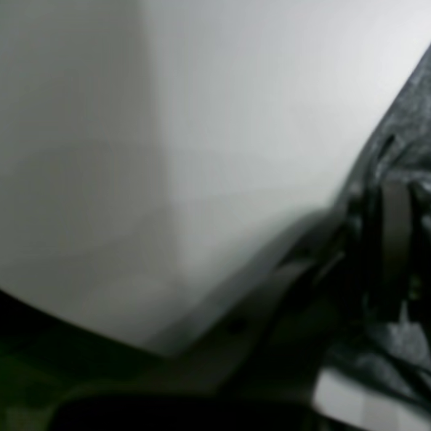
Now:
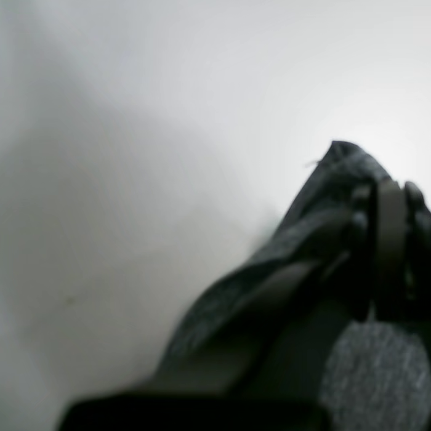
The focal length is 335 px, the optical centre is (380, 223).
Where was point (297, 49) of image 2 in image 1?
out of view
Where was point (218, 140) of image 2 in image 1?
out of view
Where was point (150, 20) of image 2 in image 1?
out of view
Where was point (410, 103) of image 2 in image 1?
out of view
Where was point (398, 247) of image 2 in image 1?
on the gripper
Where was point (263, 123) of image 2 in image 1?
out of view
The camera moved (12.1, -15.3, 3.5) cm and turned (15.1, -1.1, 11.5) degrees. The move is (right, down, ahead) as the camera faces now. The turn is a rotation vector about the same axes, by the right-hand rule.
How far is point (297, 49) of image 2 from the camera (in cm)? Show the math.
Same point in image 1: out of view, so can't triangulate
Estimated depth ≈ 19.1 cm
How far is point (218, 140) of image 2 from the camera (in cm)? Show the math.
Same point in image 1: out of view, so can't triangulate
Estimated depth ≈ 16.7 cm
